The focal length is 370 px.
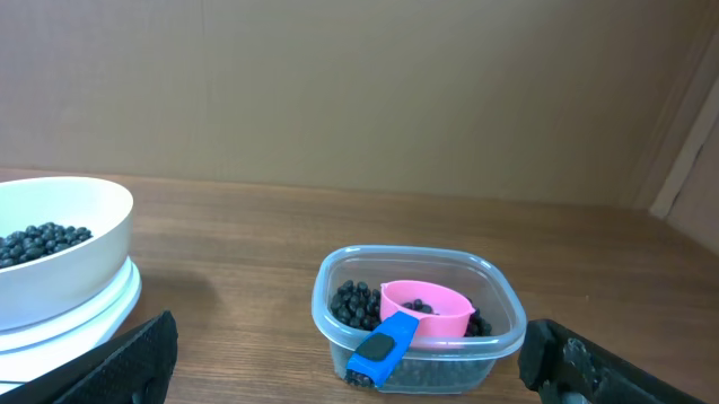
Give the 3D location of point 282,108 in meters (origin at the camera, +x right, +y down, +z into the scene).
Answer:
(-0.122, -0.148, 0.580)

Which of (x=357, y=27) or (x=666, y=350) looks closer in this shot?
(x=666, y=350)

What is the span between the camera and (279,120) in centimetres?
58.7

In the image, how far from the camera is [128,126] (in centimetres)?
59.1

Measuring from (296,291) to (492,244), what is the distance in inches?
11.13

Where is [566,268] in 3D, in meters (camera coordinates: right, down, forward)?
(0.265, 0.085, 0.470)

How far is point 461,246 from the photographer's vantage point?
1.633 feet

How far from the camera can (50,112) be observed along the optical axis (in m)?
0.580

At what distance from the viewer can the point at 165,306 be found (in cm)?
35.3

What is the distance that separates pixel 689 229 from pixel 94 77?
0.972 metres

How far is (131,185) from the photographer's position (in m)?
0.590

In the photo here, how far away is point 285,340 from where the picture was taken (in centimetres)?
32.8

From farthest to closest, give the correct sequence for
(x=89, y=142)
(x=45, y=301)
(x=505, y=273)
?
(x=89, y=142) > (x=505, y=273) > (x=45, y=301)

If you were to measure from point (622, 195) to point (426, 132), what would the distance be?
376 mm

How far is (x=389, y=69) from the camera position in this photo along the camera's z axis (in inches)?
21.78

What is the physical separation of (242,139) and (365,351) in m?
0.479

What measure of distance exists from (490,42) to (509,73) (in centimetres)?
5.8

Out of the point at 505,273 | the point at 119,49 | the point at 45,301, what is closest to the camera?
the point at 45,301

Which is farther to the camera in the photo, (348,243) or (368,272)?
(348,243)

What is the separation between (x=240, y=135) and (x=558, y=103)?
511 millimetres

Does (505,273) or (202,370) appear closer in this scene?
(202,370)

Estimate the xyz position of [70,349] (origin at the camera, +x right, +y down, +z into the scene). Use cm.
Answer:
(-22.0, 11.2, 27.3)

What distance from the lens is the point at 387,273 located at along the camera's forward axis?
346 millimetres
